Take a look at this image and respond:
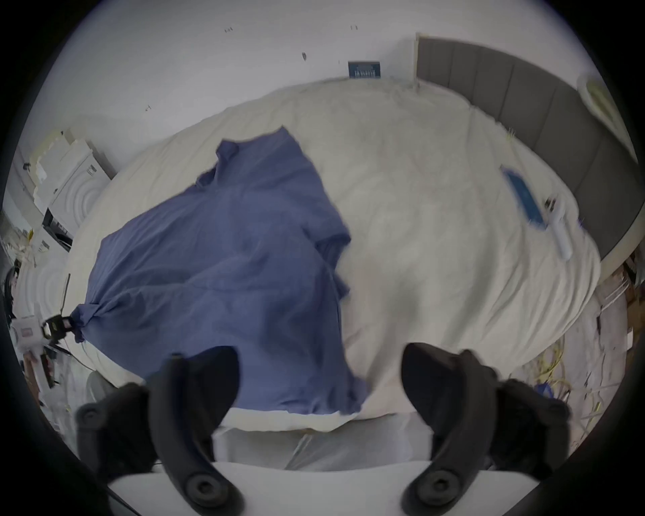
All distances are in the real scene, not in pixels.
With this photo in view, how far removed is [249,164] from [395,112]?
1.320ft

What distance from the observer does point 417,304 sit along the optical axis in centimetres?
17.8

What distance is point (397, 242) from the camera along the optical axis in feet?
0.71

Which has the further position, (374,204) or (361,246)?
(374,204)

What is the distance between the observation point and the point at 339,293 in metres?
0.19

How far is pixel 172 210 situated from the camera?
0.28 meters

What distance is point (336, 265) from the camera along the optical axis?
0.681 ft

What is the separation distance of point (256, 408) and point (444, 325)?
8.31 inches

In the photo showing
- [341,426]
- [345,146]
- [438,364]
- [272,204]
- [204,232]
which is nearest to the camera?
[438,364]

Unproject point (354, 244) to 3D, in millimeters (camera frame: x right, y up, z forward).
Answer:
(37, 17, 221)

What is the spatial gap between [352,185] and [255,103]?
2.553 feet

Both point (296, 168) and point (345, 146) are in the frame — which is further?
point (345, 146)

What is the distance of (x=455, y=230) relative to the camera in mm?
213

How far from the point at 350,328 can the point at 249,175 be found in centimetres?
28.5

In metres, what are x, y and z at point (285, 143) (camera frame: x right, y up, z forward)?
(-0.073, 0.227, 0.328)

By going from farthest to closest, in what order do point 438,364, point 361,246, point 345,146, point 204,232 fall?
point 345,146 > point 204,232 > point 361,246 > point 438,364

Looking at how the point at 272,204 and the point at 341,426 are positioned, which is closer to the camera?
the point at 341,426

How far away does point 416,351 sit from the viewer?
0.303 ft

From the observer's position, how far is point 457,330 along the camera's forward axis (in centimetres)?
15.8

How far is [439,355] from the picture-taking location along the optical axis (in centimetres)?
7.8

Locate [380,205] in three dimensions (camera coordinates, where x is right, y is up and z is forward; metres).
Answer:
(0.078, 0.071, 0.244)

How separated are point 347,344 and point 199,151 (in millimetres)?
607

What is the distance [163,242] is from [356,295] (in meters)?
0.32
